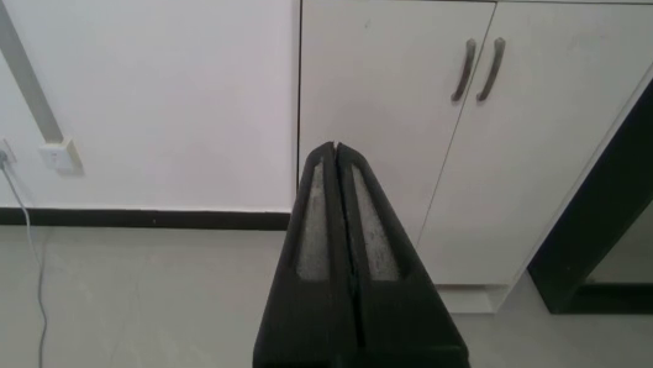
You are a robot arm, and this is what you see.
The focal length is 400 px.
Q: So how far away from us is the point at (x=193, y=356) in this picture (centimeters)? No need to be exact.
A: 88 cm.
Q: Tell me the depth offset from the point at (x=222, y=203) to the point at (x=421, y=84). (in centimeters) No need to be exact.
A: -52 cm.
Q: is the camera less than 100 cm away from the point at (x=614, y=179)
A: Yes.
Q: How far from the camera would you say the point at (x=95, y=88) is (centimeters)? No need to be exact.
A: 81 cm.
